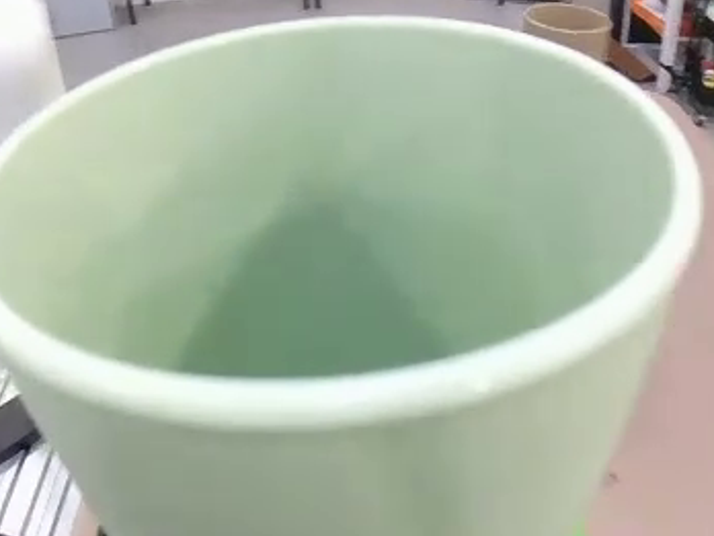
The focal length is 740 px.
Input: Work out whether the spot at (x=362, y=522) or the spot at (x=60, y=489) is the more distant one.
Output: The spot at (x=60, y=489)
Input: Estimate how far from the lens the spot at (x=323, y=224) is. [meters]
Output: 0.122 metres
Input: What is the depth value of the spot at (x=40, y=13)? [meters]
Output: 0.630 metres
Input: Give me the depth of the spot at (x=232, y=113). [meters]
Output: 0.108 metres
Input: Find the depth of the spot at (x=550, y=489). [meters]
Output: 0.069 metres
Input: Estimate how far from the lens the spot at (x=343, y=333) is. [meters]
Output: 0.132 metres
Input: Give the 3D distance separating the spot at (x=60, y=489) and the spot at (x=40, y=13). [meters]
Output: 0.457 metres
